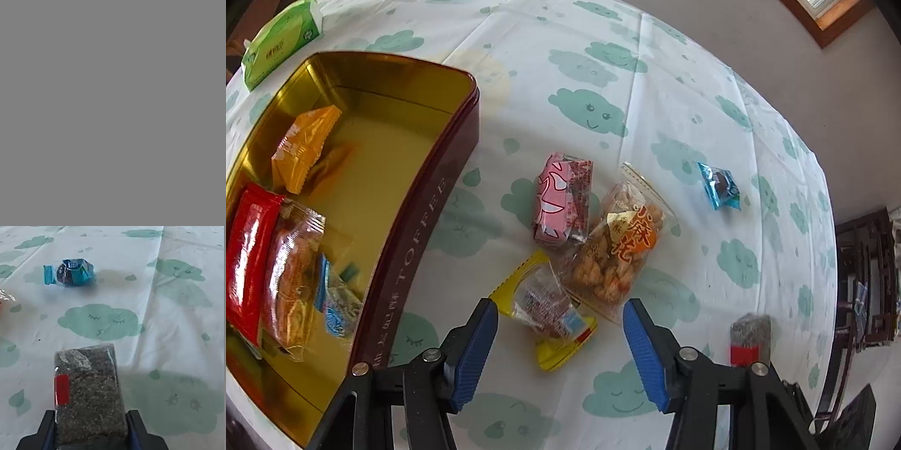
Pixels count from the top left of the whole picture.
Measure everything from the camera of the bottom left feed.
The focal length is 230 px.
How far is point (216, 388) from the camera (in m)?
0.13
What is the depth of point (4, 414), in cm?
14.4
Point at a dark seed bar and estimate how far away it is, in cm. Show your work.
Pixel: (89, 396)
Edge pixels: (55, 407), (122, 397)
Apparent span = √((122 - 55)² + (407 - 397)²) = 68 px
Real span ≈ 3.3 cm
Distance from the camera = focal length × real span / apparent span = 230 × 3.3 / 68 = 11.2 cm
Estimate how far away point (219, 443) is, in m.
0.11
